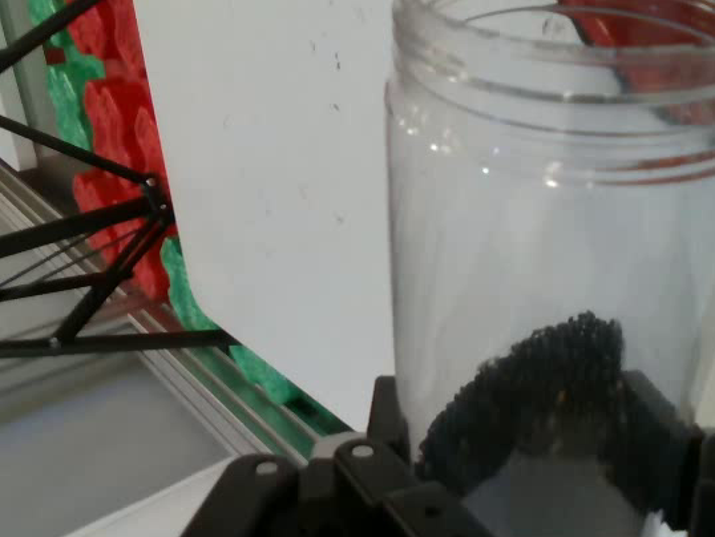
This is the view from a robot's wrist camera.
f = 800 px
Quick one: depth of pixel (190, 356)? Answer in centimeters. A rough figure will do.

94 centimeters

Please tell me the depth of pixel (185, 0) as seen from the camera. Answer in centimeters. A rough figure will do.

57 centimeters

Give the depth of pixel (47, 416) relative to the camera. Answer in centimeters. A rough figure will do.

98 centimeters

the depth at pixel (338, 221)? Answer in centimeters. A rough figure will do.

49 centimeters

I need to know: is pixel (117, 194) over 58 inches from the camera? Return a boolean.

False

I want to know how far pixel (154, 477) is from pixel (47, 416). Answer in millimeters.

195 millimeters

